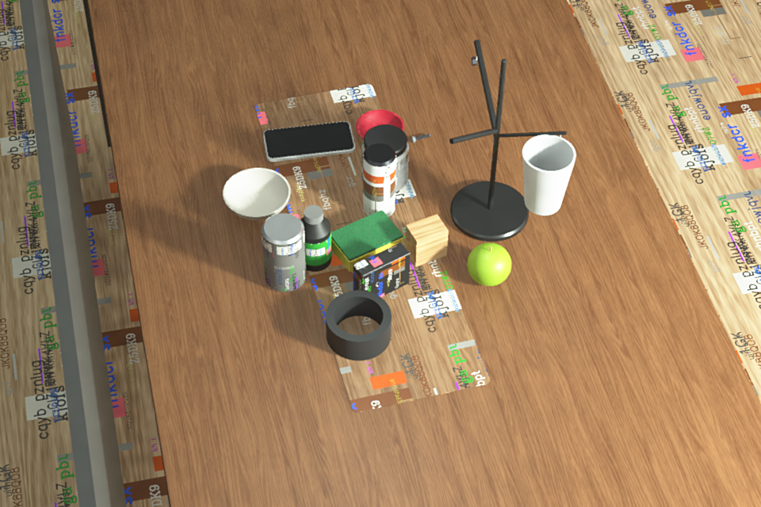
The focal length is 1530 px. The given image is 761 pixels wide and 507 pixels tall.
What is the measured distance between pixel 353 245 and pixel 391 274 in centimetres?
9.3

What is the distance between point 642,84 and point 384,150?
4.833 feet

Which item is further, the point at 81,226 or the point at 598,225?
the point at 81,226

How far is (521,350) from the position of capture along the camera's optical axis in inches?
93.60

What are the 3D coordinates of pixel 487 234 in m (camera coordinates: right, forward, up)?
(0.175, 2.516, 0.031)

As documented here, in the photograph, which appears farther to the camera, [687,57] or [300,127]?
[687,57]

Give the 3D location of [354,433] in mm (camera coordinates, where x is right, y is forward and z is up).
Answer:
(-38, 2271, -267)

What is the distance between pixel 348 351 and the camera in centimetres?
234.4

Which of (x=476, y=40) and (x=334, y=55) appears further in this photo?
(x=334, y=55)

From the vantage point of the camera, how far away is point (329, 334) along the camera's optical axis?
2.353m

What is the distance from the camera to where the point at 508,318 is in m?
2.420

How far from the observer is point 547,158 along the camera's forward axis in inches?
94.89

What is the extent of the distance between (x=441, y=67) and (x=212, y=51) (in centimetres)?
42.4

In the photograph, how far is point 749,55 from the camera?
3.849 metres

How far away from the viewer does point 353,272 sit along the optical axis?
2.400 meters

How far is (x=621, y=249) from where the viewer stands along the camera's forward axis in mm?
2518

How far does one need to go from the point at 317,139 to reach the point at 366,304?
40.0 cm

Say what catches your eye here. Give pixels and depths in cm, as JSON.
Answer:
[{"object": "box", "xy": [383, 271], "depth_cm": 239.7}]
